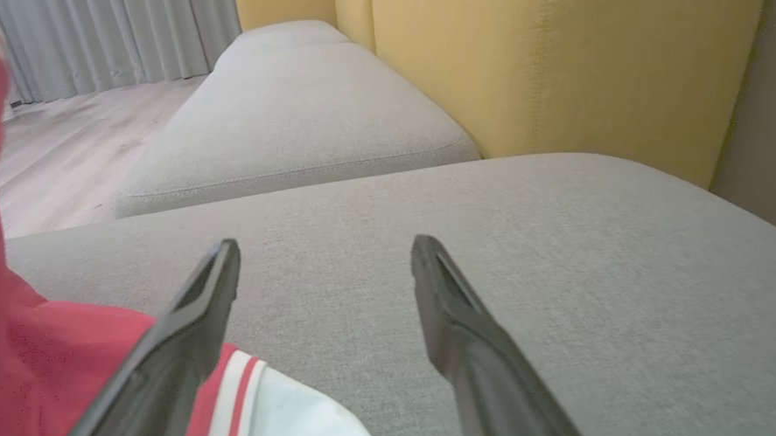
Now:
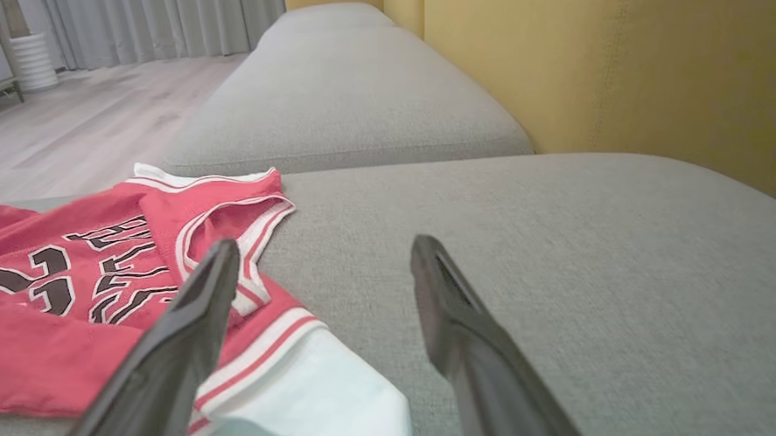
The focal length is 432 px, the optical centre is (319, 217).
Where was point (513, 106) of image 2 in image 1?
[458, 113]
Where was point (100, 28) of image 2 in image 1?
[54, 59]
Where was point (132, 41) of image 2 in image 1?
[89, 70]
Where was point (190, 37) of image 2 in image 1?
[147, 62]
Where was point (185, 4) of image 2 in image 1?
[141, 31]
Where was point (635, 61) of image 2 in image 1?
[561, 66]
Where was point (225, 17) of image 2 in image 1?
[182, 40]
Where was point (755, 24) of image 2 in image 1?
[667, 23]
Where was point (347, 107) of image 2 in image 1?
[300, 126]
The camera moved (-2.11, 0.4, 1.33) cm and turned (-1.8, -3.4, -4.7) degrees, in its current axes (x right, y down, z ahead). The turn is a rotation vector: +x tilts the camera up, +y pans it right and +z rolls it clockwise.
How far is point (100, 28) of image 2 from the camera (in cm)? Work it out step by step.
Match in image 1: (54, 59)
Lens distortion: small
Without the rotation = (54, 59) rotated by (1.8, 3.4, 4.7) degrees = (99, 29)
Disparity in x = 99 − 100 = -1 px, too small to triangulate
Depth by eye ≈ 345.1 cm
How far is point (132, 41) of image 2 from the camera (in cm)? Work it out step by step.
Match in image 1: (89, 70)
Lens distortion: small
Without the rotation = (89, 70) rotated by (1.8, 3.4, 4.7) degrees = (131, 42)
Disparity in x = 131 − 132 = -1 px, too small to triangulate
Depth by eye ≈ 350.4 cm
